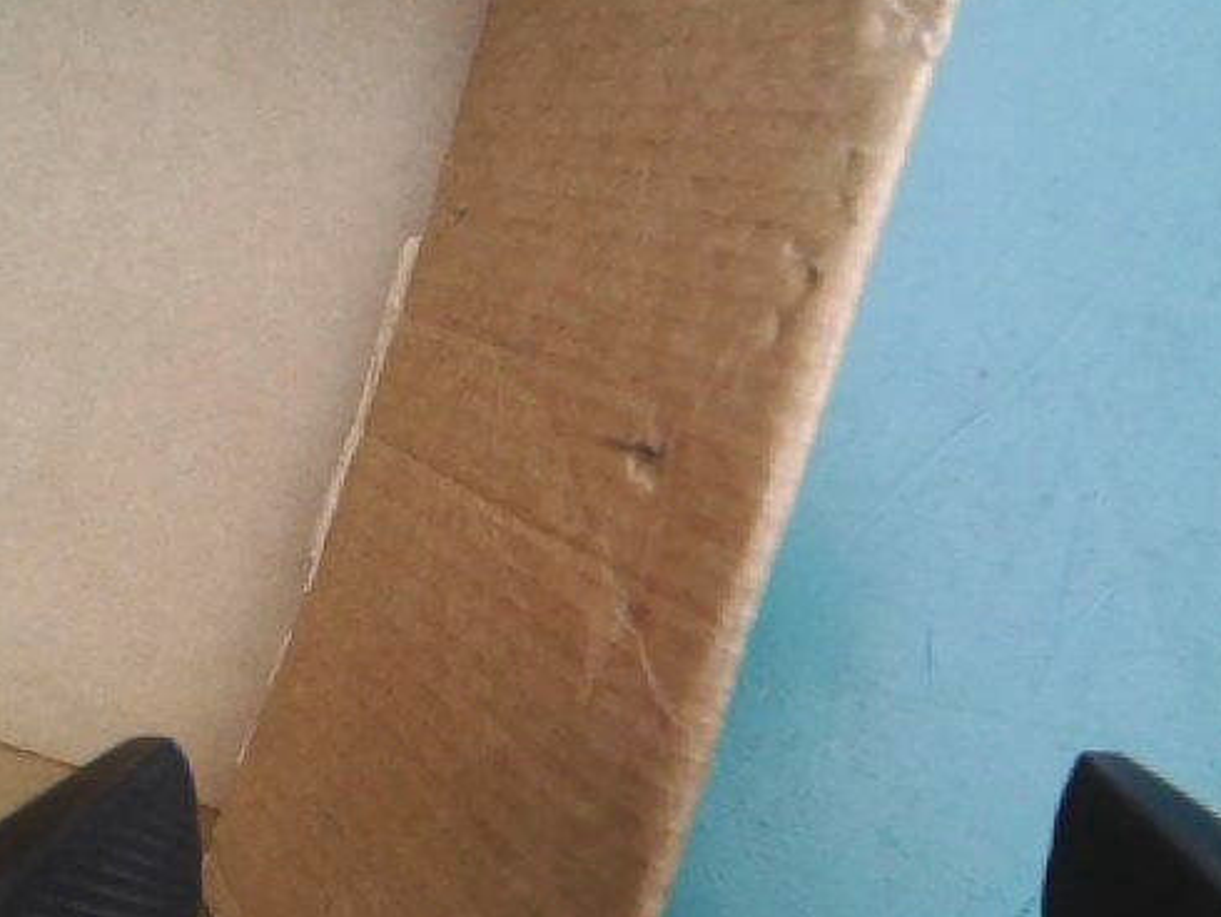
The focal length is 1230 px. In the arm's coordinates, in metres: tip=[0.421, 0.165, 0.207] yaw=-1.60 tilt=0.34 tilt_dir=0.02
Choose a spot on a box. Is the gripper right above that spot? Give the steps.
Box: at (93, 452)
Going straight down, the gripper lands at: (626, 794)
Gap right in the image: about -0.102 m
Gap up in the image: about 0.037 m
Image right, in the arm's axes = (cos(yaw), sin(yaw)) = (cos(-1.60), sin(-1.60)) = (-0.029, -1.000)
Image up, in the arm's axes = (-sin(yaw), cos(yaw)) = (1.000, -0.029)
Move = gap right * image right + gap up * image up = -0.102 * (-0.029, -1.000) + 0.037 * (1.000, -0.029) = (0.040, 0.101) m
Goal = tip + move = (0.421, 0.165) + (0.040, 0.101) = (0.461, 0.266) m
Length of the move = sqrt(0.040^2 + 0.101^2) = 0.109 m
Lined up (within 0.02 m)? 0.109 >= 0.02, so no
